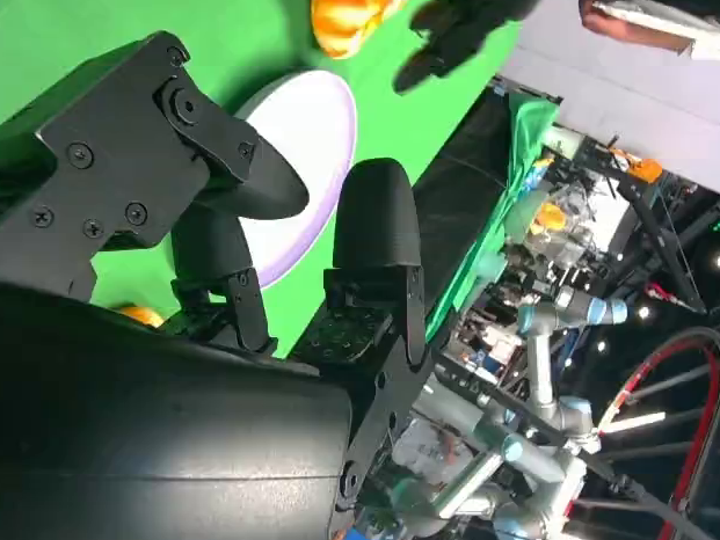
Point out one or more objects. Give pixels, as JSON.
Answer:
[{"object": "plate", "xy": [322, 144]}]

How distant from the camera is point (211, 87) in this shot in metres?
0.273

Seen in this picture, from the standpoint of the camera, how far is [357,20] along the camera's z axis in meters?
0.301

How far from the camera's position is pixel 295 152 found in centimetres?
36.8

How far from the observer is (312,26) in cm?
31.7

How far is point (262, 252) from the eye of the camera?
0.400m

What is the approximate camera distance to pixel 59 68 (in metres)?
0.197

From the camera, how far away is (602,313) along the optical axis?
3.964ft
